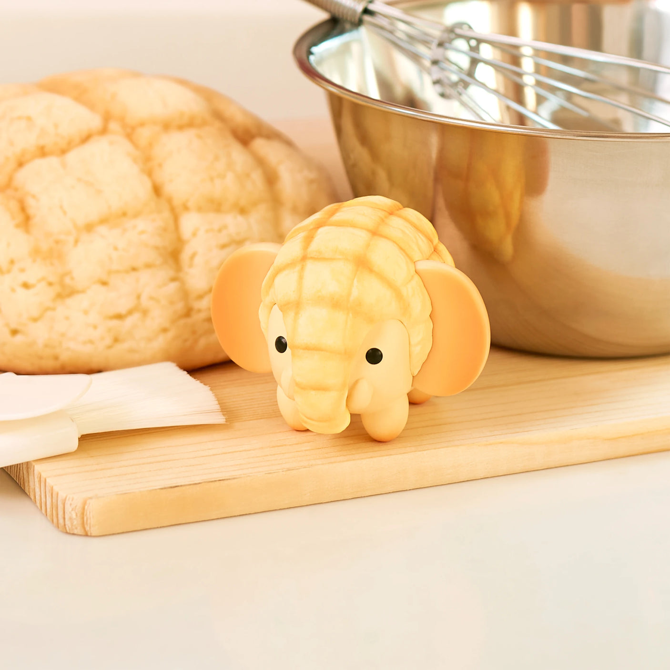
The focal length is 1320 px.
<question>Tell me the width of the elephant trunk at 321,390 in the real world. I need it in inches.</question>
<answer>0.5 inches</answer>
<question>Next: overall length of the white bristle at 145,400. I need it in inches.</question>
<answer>1.5 inches</answer>
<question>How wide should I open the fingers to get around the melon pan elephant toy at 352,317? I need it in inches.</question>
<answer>2.6 inches</answer>
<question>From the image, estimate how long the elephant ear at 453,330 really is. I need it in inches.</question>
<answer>1.2 inches</answer>
